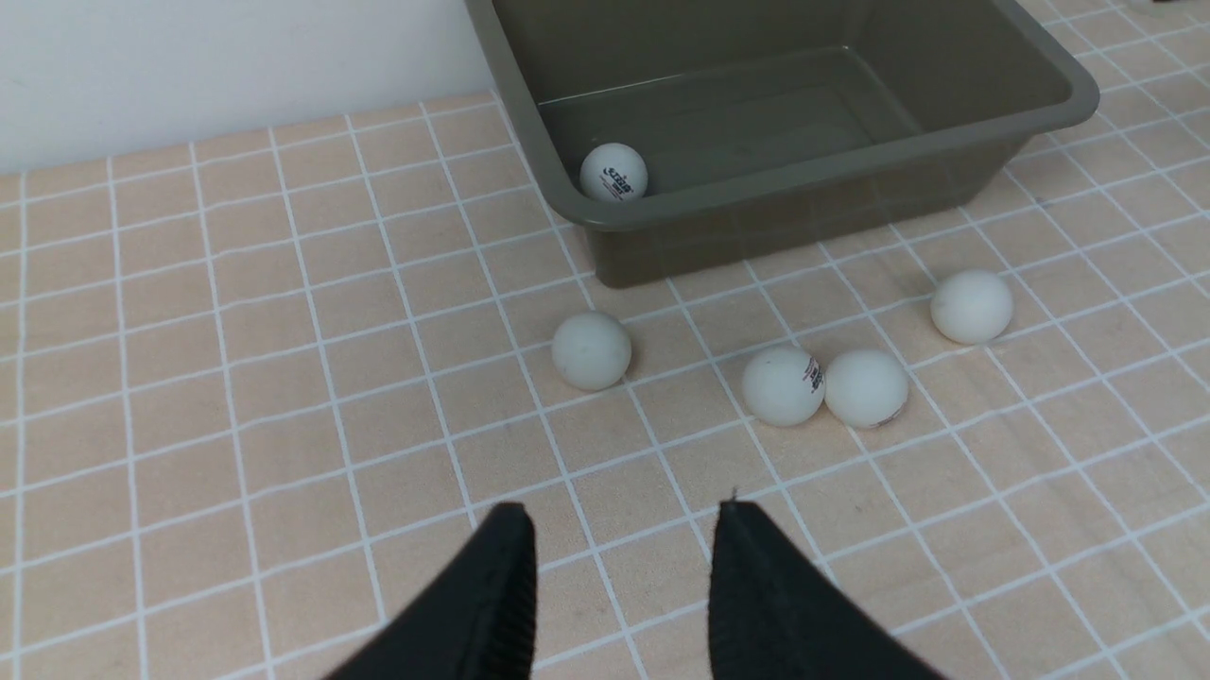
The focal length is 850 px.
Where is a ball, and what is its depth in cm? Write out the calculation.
Pixel: (783, 374)
Edge pixels: (741, 386), (823, 386)
Apparent span = 823 - 741 = 82 px
Real span ≈ 3.9 cm
Depth = focal length * real span / apparent span = 850 * 3.9 / 82 = 40.4 cm
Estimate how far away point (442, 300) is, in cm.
47.0
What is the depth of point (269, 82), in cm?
53.1
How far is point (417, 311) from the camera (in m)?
0.465
